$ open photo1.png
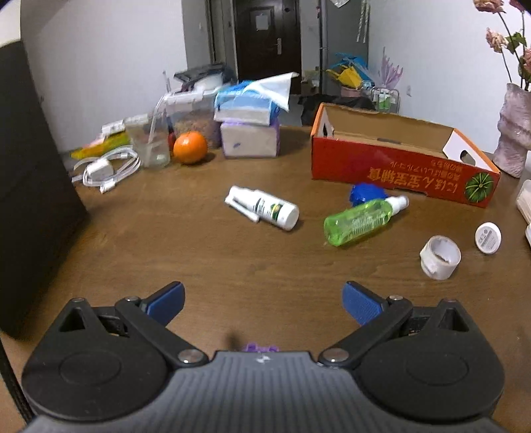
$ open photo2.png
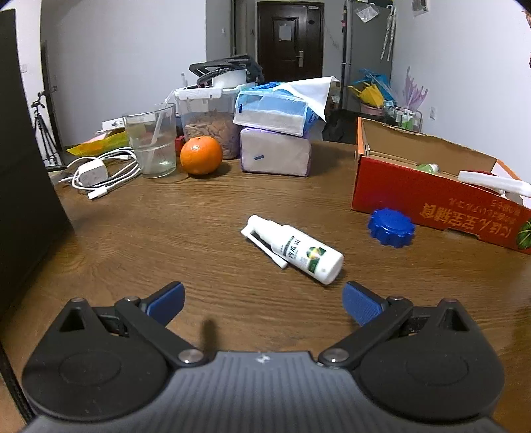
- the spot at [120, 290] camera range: 19cm
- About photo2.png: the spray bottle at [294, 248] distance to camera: 21cm
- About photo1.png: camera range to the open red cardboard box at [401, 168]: 32cm
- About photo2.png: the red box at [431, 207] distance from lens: 25cm
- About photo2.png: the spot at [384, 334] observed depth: 7cm
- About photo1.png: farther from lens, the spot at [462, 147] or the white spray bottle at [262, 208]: The spot at [462, 147]
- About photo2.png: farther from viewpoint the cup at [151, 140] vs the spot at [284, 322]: The cup at [151, 140]
